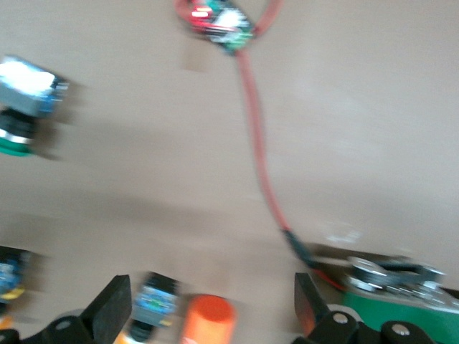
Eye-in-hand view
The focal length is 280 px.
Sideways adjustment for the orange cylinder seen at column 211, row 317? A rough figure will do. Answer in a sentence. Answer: To be in line with the orange cylinder seen at column 211, row 317, the fingertips should slide 1cm left.
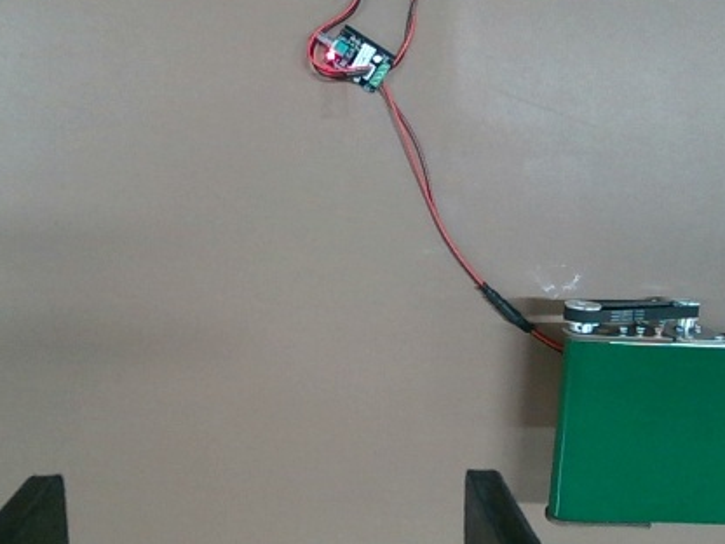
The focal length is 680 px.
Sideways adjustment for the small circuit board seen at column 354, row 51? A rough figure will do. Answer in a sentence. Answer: To be in line with the small circuit board seen at column 354, row 51, the fingertips should slide 4cm right.
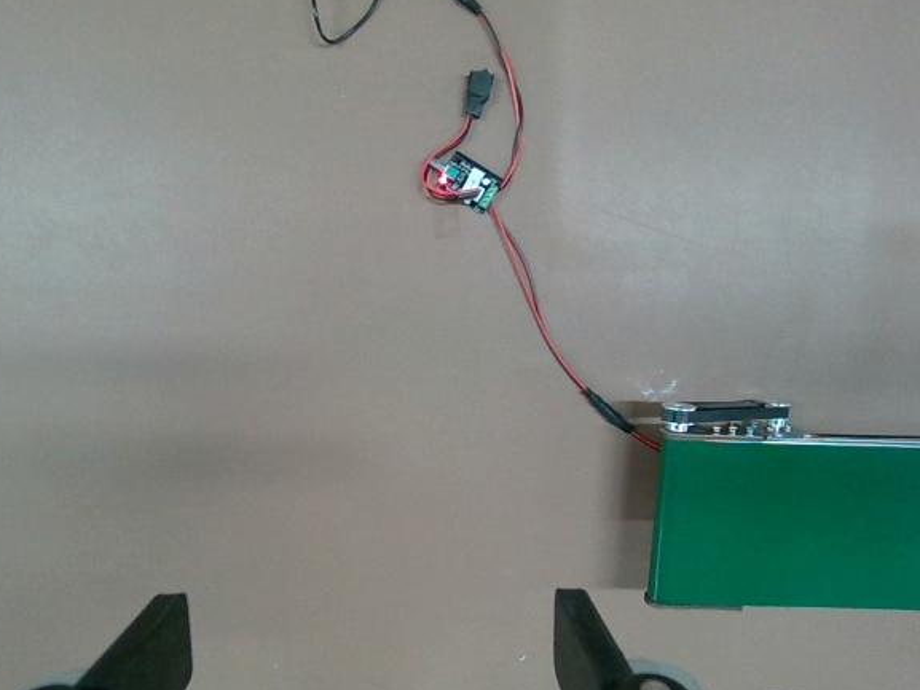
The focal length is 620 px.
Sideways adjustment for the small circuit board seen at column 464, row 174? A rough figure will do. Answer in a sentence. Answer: To be in line with the small circuit board seen at column 464, row 174, the fingertips should slide 5cm right.
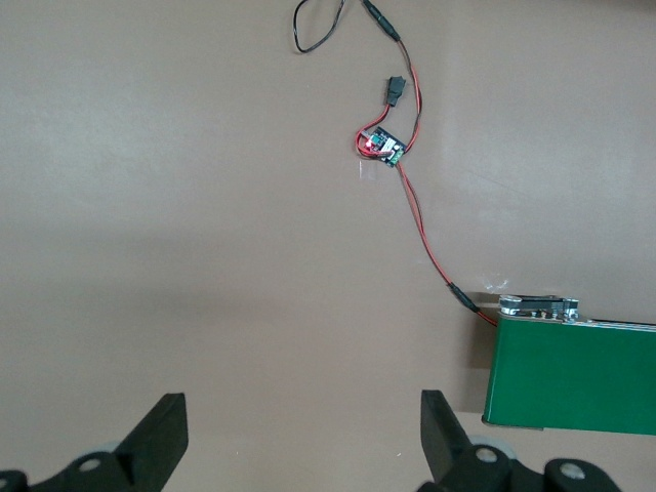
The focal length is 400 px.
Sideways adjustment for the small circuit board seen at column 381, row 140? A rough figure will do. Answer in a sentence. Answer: To be in line with the small circuit board seen at column 381, row 140, the fingertips should slide 8cm right.
